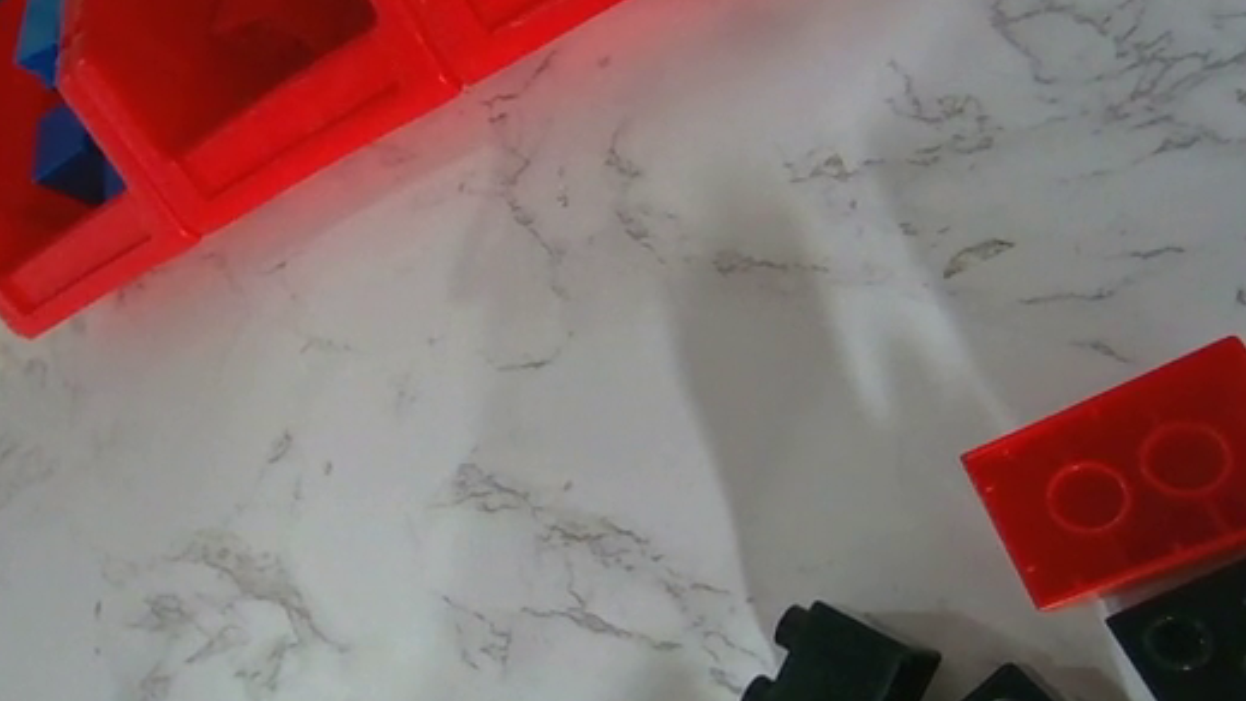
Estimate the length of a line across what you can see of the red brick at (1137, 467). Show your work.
Real size ≈ 3.3 cm
Endpoints: (1104, 393), (1183, 570)
Size in the image = sqrt((1183 - 1104)^2 + (570 - 393)^2) = 194 px
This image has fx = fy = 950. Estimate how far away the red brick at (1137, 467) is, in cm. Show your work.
Depth = focal length * real size / size in the image = 950 * 3.3 / 194 = 16.2 cm
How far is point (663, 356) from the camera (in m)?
0.249
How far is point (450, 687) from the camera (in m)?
0.268
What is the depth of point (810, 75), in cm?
24.1
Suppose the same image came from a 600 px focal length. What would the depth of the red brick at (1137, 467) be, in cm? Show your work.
Depth = focal length * real size / size in the image = 600 * 3.3 / 194 = 10.2 cm
